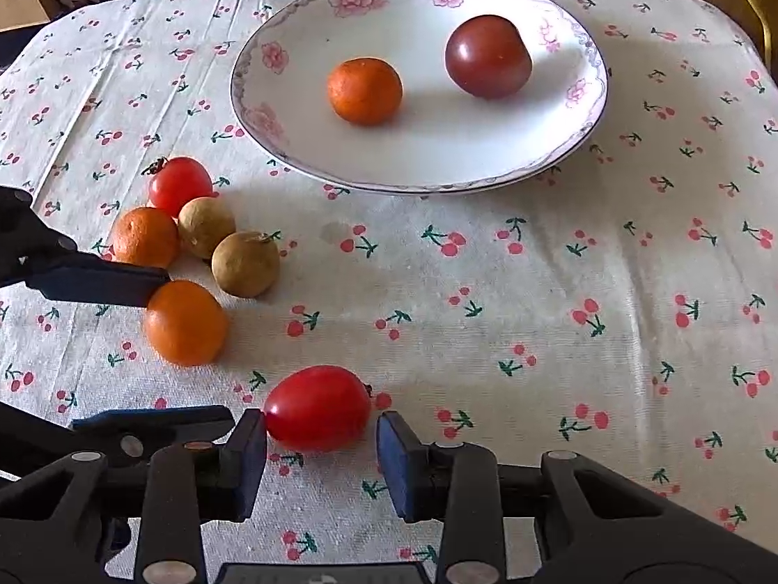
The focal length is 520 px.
Picture a shutter sliding down over the image from the top. Which gets covered first: the lone red tomato at column 316, row 409 or the dark red tomato at column 487, row 54?
The dark red tomato.
With only the camera's flash as light, would the dark red tomato at column 487, row 54 receive more flash light than the lone red tomato at column 316, row 409?
No.
Would the cherry-print cloth at column 568, row 294 be left of centre in a horizontally flipped copy of this image?
Yes.
If some code reports x(the lone red tomato at column 316, row 409) > x(the dark red tomato at column 487, row 54) for this photo, which way across the image, left or right, does its x-axis run?
Left.
